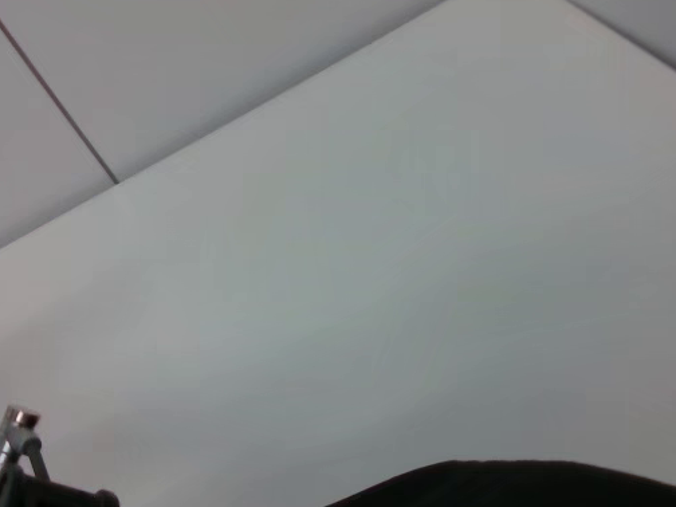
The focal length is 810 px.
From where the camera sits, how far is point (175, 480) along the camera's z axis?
49.3 centimetres

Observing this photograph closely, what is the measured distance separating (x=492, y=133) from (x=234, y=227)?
0.208m

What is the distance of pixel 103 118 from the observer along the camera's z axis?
675 mm

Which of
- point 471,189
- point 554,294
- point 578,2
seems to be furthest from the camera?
point 578,2

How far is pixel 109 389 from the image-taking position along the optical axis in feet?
1.830

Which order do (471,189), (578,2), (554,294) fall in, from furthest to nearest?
(578,2) → (471,189) → (554,294)

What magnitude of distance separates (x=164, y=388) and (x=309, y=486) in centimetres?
13.6

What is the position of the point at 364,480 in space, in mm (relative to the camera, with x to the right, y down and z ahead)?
(15, 127, 451)

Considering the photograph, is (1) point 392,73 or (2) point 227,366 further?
(1) point 392,73

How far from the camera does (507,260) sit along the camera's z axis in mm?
520

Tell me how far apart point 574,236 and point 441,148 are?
0.138 metres

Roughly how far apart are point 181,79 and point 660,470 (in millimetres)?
475

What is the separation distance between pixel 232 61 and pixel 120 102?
3.84 inches

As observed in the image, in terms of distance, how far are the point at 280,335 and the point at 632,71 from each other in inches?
12.70

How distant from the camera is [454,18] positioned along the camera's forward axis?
0.712 m

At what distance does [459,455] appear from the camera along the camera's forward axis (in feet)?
1.452

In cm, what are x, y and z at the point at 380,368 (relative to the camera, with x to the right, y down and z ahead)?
(2.6, 7.1, 49.8)

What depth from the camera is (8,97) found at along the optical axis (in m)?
0.634

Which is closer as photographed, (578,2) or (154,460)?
(154,460)

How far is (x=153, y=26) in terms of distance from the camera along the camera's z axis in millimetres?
646

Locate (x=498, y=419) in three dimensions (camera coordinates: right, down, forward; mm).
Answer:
(90, 93, 449)

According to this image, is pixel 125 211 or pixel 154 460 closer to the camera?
pixel 154 460

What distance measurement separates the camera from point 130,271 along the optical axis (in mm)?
629
